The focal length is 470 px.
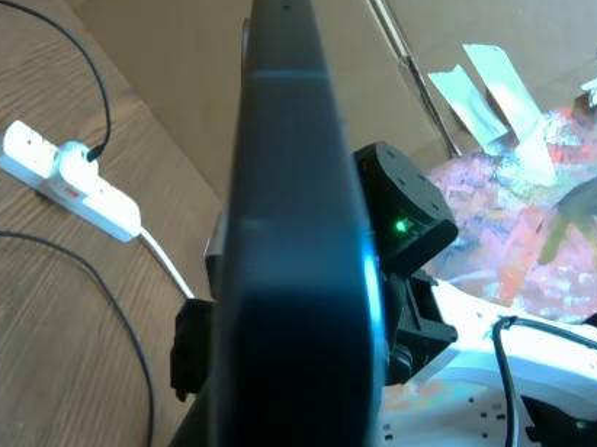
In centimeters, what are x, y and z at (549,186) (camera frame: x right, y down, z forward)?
(48.2, -7.2, 96.6)

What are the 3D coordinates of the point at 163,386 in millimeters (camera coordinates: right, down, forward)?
(-166, 200, 562)

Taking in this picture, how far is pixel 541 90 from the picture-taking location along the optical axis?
0.859m

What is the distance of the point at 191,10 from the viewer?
0.775 m

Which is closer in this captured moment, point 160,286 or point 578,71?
point 160,286

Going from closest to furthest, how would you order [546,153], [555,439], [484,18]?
[555,439]
[484,18]
[546,153]

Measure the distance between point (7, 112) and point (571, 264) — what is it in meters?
1.091

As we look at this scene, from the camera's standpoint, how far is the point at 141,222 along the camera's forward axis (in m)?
0.675

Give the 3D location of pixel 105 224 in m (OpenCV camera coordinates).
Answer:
(-0.248, 0.001, 0.581)

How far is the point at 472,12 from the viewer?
789mm

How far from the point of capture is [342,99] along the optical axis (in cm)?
86.1

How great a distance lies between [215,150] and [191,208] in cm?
14.1

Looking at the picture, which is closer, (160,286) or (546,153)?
(160,286)

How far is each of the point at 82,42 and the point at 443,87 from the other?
626 mm

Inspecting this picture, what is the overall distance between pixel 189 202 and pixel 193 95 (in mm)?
198

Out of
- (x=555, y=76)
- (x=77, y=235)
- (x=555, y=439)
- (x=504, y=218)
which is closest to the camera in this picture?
(x=555, y=439)

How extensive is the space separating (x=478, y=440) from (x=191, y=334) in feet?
1.129

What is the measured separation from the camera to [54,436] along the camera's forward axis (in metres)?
0.402

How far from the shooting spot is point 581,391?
0.394 meters

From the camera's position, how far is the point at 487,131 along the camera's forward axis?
2.944 ft

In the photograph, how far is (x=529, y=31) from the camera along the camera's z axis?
80.7cm

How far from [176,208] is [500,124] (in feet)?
1.959

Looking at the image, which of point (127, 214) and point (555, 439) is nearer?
point (555, 439)
